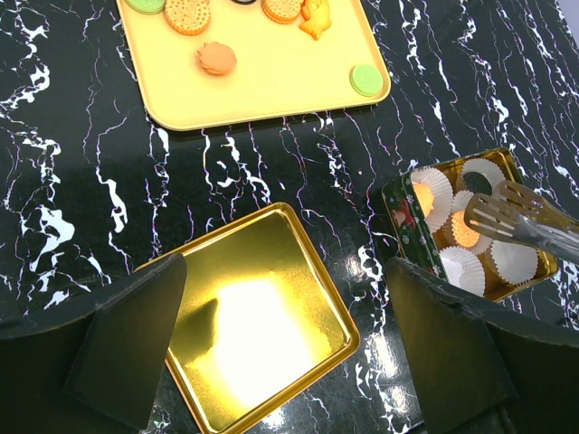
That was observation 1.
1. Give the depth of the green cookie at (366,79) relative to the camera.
45.3cm from the camera.
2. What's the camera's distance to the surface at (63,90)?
It's about 34.1cm away.
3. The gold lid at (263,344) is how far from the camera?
34.4cm, roughly.
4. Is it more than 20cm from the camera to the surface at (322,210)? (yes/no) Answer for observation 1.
yes
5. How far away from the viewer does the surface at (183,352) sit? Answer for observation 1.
The depth is 32.0cm.
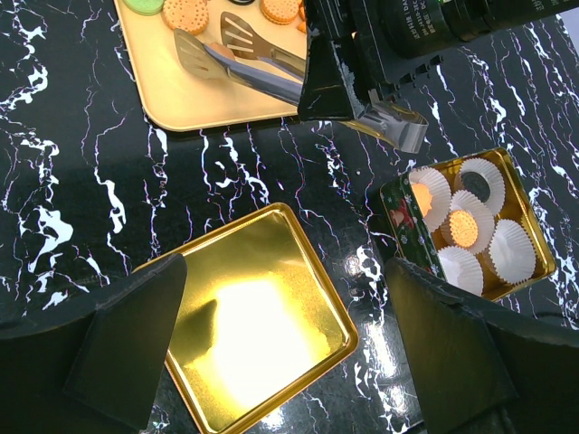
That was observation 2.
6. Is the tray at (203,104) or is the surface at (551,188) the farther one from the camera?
The surface at (551,188), by depth.
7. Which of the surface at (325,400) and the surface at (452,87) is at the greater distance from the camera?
The surface at (452,87) is farther.
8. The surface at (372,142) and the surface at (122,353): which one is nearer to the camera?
The nearer one is the surface at (122,353).
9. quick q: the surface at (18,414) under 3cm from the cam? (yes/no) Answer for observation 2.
no
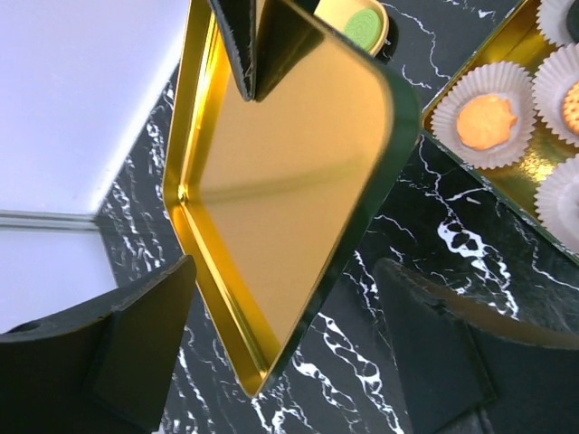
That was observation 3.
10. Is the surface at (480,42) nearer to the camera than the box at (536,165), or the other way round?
The box at (536,165), it seems.
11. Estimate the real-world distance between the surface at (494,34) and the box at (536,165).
They're about 10.0cm apart.
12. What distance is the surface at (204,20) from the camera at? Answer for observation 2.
Estimated at 39.5cm.
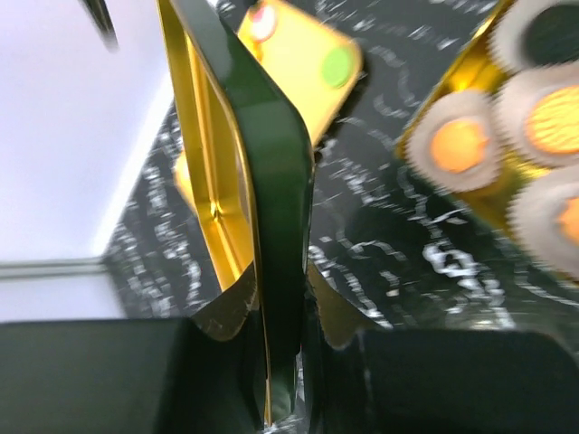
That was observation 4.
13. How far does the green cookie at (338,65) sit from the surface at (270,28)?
It's about 13.6cm.
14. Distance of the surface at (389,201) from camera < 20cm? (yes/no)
no
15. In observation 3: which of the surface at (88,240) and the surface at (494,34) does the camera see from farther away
I think the surface at (88,240).
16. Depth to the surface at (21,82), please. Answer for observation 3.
About 53.2cm.
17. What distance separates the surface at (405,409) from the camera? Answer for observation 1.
I'd say 37.8cm.
